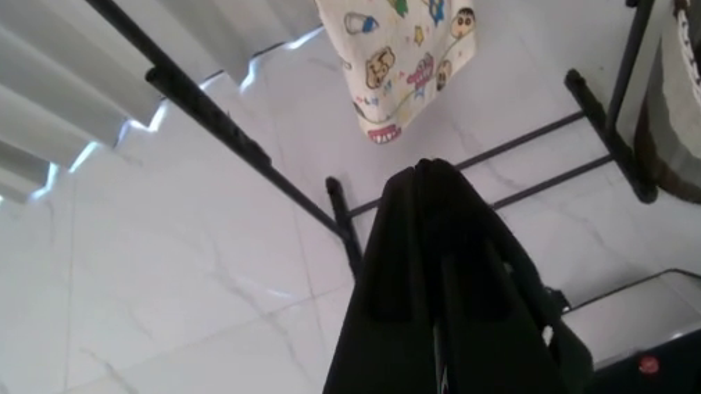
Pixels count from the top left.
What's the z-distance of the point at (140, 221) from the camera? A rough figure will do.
About 146 centimeters.
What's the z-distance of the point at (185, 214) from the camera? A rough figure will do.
About 141 centimeters.
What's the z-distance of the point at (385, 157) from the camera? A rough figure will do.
About 126 centimeters.
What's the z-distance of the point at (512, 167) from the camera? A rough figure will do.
About 113 centimeters.
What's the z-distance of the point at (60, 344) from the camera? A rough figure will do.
About 139 centimeters.
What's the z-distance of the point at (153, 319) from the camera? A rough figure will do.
About 131 centimeters.
